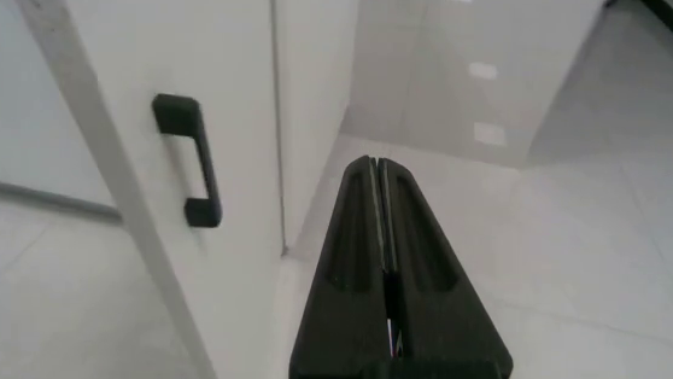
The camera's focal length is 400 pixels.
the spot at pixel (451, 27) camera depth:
105 centimetres.
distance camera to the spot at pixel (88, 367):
79 centimetres.
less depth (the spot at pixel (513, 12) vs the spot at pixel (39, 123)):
The spot at pixel (39, 123).
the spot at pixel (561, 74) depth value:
106 centimetres.
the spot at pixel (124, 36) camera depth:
19 centimetres.
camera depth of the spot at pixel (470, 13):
102 centimetres.
